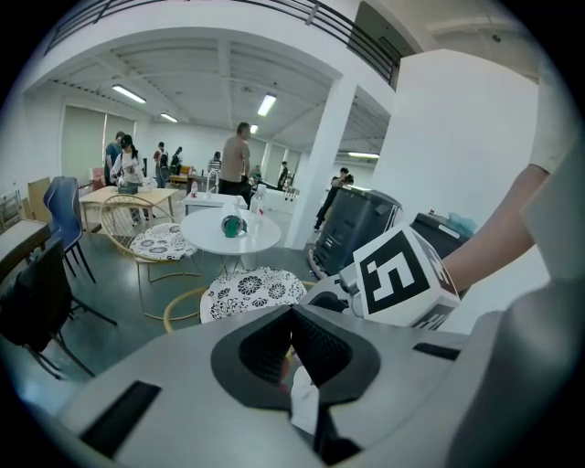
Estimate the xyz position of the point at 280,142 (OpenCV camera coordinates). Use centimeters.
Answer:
(-49.3, -377.0, 494.1)

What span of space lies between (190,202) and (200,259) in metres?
0.60

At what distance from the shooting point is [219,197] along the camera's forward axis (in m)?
1.50

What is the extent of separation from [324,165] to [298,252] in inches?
46.29

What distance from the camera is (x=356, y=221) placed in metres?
1.18

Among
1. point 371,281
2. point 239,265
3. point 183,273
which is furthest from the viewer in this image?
point 239,265

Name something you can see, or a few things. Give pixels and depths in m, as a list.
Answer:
- cushion [251,291]: 0.551 m

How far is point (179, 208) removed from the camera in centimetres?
265.1

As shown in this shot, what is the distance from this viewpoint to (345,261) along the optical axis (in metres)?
1.29

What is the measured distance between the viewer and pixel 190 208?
126.8cm

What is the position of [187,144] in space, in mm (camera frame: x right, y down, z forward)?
(-4018, -3484, 3981)

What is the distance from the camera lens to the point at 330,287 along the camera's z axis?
172mm

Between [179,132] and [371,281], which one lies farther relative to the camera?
[179,132]

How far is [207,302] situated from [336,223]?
125.3cm

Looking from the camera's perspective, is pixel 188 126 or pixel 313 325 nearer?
pixel 313 325

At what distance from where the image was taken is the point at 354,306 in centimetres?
12.5

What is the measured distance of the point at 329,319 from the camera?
7.9 cm

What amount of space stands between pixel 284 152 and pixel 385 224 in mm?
5379
